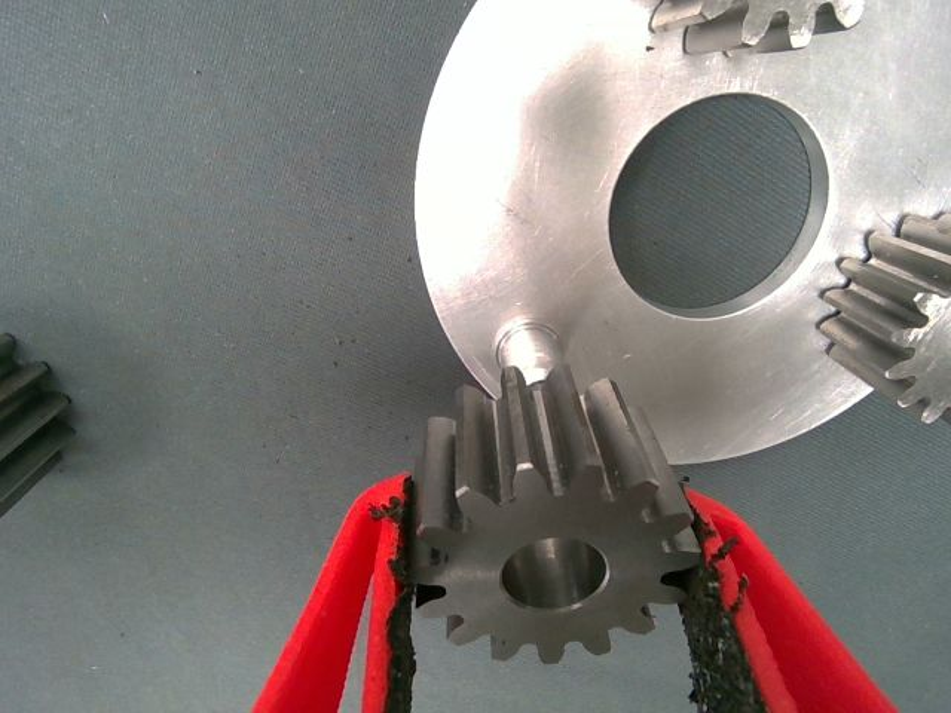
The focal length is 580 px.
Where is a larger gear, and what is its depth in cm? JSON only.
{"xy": [553, 511], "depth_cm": 7.7}
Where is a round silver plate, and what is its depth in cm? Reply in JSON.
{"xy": [553, 88], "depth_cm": 12.0}
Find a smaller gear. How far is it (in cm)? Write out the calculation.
Pixel: (721, 25)
Opposite edges: (651, 26), (850, 26)
Apparent size = 850 − 651 = 199 px
Real size ≈ 3.4 cm
Distance from the camera = focal length × real size ÷ apparent size = 580 × 3.4 ÷ 199 = 9.9 cm
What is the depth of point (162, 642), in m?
0.193
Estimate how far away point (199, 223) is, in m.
0.135
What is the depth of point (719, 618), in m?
0.074
